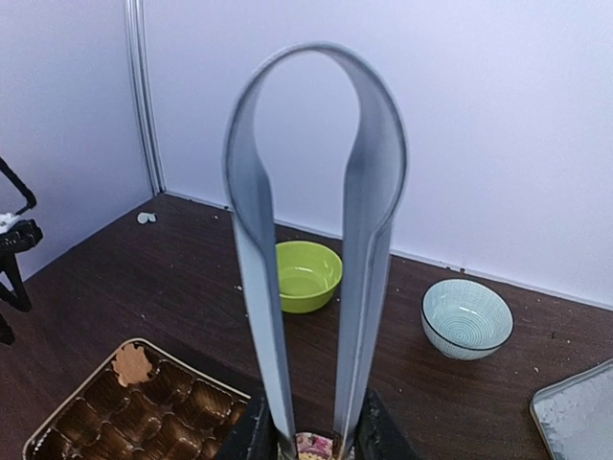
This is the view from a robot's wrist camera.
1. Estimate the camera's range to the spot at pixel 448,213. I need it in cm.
47.4 centimeters
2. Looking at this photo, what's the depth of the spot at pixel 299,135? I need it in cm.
52.5 centimeters
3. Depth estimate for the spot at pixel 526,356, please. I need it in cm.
32.7 centimeters
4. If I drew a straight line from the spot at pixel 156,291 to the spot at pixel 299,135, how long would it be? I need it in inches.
13.1 inches
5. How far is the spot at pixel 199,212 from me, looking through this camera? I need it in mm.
630 millimeters
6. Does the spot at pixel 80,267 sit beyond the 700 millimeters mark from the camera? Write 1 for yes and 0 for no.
0
